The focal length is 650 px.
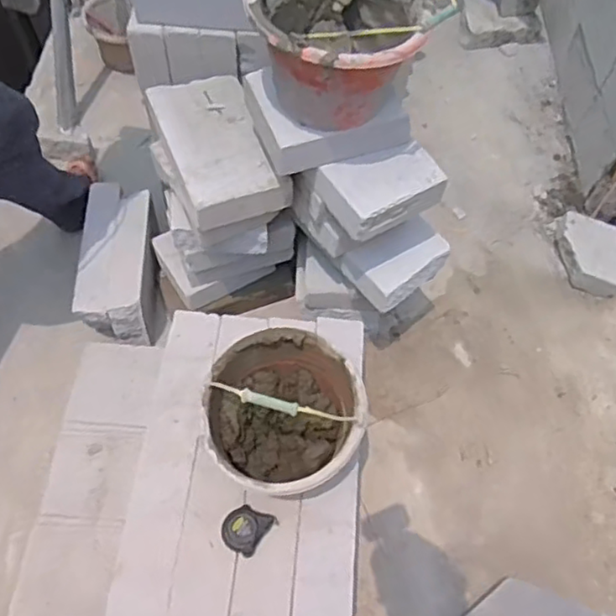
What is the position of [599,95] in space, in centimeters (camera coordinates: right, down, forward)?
(79.8, -58.2, 177.2)

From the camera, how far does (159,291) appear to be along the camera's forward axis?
159.1cm

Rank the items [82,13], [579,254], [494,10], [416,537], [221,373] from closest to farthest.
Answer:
[221,373]
[416,537]
[579,254]
[82,13]
[494,10]

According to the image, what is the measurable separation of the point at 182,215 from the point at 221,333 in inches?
10.12

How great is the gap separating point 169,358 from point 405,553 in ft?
2.095

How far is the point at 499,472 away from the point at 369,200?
72.8 cm

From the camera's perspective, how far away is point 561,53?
2.014 meters

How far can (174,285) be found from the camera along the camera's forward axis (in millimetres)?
1517

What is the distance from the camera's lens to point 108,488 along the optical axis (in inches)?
51.58

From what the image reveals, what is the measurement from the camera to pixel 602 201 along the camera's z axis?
1.715 metres

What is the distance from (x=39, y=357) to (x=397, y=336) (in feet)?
2.785

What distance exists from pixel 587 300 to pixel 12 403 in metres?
1.413

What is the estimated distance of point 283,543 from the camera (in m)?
1.085

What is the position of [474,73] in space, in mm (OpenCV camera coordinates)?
(506, -713, 1969)

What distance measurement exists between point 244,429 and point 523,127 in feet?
4.334

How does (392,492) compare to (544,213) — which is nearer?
(392,492)

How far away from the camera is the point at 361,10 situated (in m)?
1.082

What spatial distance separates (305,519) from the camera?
110.0 centimetres

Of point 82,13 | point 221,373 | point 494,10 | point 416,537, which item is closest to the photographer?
point 221,373

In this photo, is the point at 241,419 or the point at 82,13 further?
the point at 82,13

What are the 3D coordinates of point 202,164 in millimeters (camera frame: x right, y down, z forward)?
(-197, -268, 1211)

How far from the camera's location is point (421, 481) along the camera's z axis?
1.417 m

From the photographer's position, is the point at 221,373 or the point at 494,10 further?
the point at 494,10
